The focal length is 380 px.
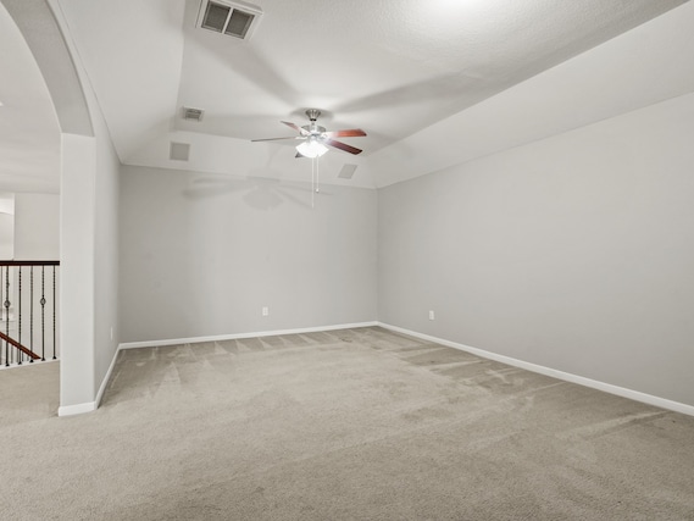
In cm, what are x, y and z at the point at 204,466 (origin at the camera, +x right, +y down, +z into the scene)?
(-82, 119, 222)

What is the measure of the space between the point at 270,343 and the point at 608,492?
13.6 ft

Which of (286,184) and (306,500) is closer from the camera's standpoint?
(306,500)

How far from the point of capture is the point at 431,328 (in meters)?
5.52

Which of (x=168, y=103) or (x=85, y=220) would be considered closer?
(x=85, y=220)

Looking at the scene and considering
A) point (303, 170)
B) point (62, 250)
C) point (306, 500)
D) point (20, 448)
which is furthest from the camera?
point (303, 170)

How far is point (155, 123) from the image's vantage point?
4098mm

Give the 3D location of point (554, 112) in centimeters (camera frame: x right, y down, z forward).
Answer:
(196, -139, 358)

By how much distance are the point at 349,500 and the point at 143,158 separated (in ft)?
15.6

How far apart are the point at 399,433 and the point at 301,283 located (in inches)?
148

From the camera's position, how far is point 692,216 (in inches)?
115

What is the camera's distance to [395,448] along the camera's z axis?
2.42 metres

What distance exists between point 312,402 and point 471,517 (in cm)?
167

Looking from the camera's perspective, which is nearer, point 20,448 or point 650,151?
point 20,448

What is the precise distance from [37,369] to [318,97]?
413cm

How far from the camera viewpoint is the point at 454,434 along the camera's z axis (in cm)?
260

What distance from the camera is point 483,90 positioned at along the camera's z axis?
3548 mm

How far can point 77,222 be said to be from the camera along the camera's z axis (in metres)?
2.98

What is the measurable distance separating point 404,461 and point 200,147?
445 cm

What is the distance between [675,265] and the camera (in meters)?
3.02

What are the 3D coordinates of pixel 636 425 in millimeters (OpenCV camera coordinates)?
(2103, 1197, 2757)

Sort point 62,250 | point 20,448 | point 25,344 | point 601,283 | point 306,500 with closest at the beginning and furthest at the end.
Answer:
point 306,500 < point 20,448 < point 62,250 < point 601,283 < point 25,344

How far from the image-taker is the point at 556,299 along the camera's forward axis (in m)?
3.88
